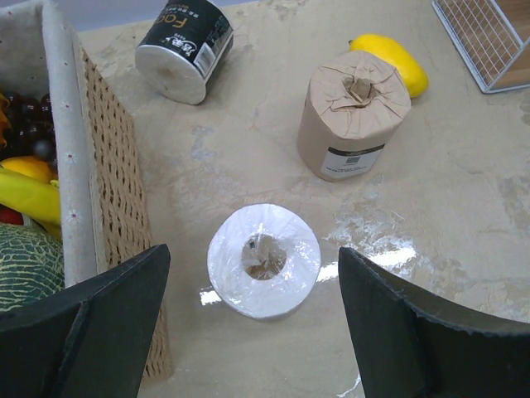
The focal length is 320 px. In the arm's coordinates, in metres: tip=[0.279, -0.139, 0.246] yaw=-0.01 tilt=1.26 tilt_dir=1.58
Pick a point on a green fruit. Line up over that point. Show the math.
Green fruit: at (31, 261)
Going straight down, the gripper lands at: (266, 295)
Offset right in the picture: about -0.143 m
Offset up in the picture: about 0.010 m
Picture right, in the arm's axes = (cos(yaw), sin(yaw)) = (cos(-0.01), sin(-0.01)) = (1.000, -0.010)
Picture up, in the arm's axes = (-sin(yaw), cos(yaw)) = (0.010, 1.000)
Move = offset right * picture right + offset up * picture up = -0.143 * (1.000, -0.010) + 0.010 * (0.010, 1.000) = (-0.143, 0.011) m
New position = tip + move = (0.279, -0.139) + (-0.143, 0.011) = (0.136, -0.128) m
Length of the move = sqrt((-0.143)^2 + 0.011^2) = 0.143 m
Already lined up (within 0.02 m)? 0.143 >= 0.02, so no
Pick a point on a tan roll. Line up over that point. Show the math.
Tan roll: at (358, 99)
Going straight down, the gripper lands at: (266, 295)
Offset right in the picture: about 0.098 m
Offset up in the picture: about 0.200 m
Picture right, in the arm's axes = (cos(yaw), sin(yaw)) = (cos(-0.01), sin(-0.01)) = (1.000, -0.010)
Picture up, in the arm's axes = (-sin(yaw), cos(yaw)) = (0.010, 1.000)
Move = offset right * picture right + offset up * picture up = 0.098 * (1.000, -0.010) + 0.200 * (0.010, 1.000) = (0.100, 0.199) m
New position = tip + move = (0.279, -0.139) + (0.100, 0.199) = (0.379, 0.060) m
Length of the move = sqrt(0.100^2 + 0.199^2) = 0.223 m
Already lined up (within 0.02 m)? 0.223 >= 0.02, so no
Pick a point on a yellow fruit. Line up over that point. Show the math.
Yellow fruit: at (383, 47)
Going straight down, the gripper lands at: (266, 295)
Offset right in the picture: about 0.156 m
Offset up in the picture: about 0.326 m
Picture right, in the arm's axes = (cos(yaw), sin(yaw)) = (cos(-0.01), sin(-0.01)) = (1.000, -0.010)
Picture up, in the arm's axes = (-sin(yaw), cos(yaw)) = (0.010, 1.000)
Move = offset right * picture right + offset up * picture up = 0.156 * (1.000, -0.010) + 0.326 * (0.010, 1.000) = (0.159, 0.324) m
New position = tip + move = (0.279, -0.139) + (0.159, 0.324) = (0.438, 0.185) m
Length of the move = sqrt(0.159^2 + 0.324^2) = 0.361 m
Already lined up (within 0.02 m)? 0.361 >= 0.02, so no
